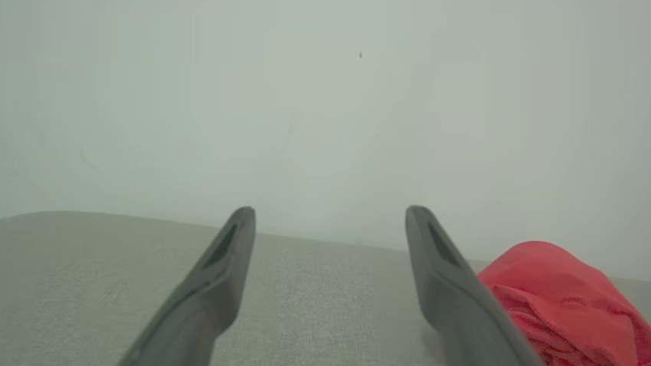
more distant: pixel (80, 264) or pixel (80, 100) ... pixel (80, 100)
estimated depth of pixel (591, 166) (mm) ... 654
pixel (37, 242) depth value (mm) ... 392
